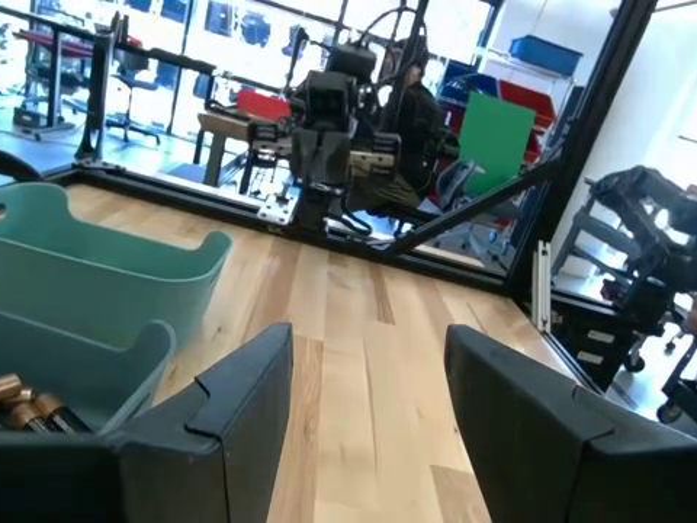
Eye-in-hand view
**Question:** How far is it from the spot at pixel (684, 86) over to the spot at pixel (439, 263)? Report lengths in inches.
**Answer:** ~136.0 inches

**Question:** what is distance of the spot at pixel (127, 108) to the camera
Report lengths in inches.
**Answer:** ~119.2 inches

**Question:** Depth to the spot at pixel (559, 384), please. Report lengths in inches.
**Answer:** ~2.9 inches

